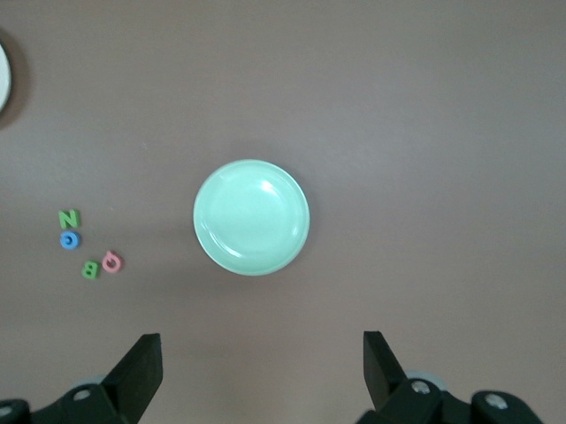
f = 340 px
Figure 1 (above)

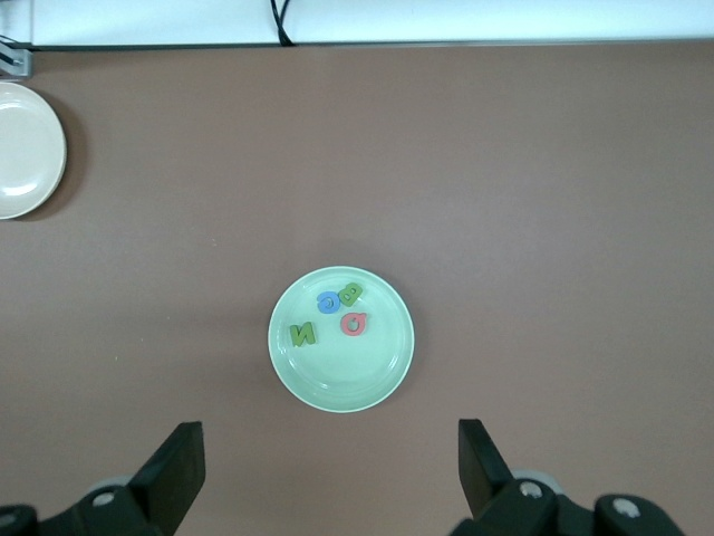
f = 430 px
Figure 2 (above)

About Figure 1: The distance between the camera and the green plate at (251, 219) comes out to 23.9 inches.
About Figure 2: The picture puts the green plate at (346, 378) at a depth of 23.7 inches.
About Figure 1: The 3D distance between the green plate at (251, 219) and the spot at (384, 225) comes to 9.3 inches.
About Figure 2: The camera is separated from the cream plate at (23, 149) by 25.2 inches.
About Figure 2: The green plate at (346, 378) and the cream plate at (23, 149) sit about 23.2 inches from each other.
